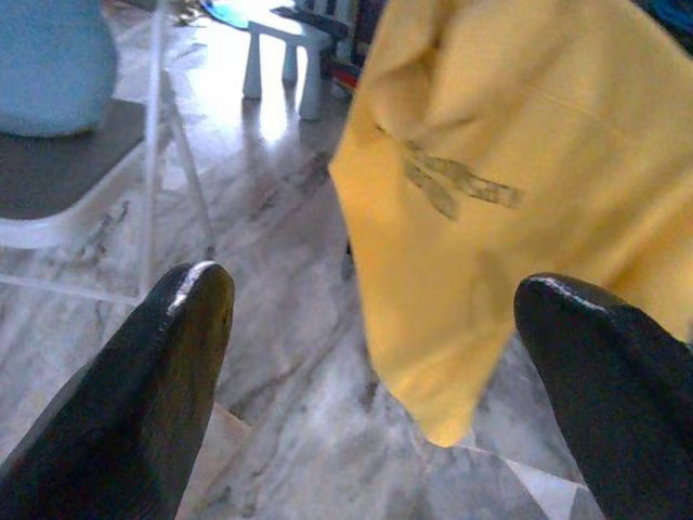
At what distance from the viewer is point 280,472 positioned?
70.8cm

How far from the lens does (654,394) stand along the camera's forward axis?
0.06m

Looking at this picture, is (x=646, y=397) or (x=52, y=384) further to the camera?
(x=52, y=384)

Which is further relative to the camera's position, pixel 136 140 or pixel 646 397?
pixel 136 140

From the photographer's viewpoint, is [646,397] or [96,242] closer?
[646,397]

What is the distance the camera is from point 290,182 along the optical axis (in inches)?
47.19

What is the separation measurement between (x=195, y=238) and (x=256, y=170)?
30.5cm

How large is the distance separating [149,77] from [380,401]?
65.1 cm

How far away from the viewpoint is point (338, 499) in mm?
692

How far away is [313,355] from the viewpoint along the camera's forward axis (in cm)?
85.5

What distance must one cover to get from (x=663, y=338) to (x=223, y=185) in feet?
3.84

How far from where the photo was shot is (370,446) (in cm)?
75.6

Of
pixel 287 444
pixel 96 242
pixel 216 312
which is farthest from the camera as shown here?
pixel 96 242

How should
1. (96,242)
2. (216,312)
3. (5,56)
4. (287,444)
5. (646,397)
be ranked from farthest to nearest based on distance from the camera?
(96,242)
(287,444)
(5,56)
(216,312)
(646,397)

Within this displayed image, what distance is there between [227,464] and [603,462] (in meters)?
0.74

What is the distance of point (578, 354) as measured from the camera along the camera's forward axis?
79mm

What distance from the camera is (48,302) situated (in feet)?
2.78

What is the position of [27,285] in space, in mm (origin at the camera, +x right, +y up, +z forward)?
(-640, -53, 862)

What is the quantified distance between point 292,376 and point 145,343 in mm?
790

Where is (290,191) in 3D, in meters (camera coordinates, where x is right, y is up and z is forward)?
(-0.158, 0.181, 1.174)

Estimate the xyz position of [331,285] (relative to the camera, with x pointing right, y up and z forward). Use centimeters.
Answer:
(-4.0, -6.0, 97.2)

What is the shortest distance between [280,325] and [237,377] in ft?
0.45

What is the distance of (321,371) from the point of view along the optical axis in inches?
32.95
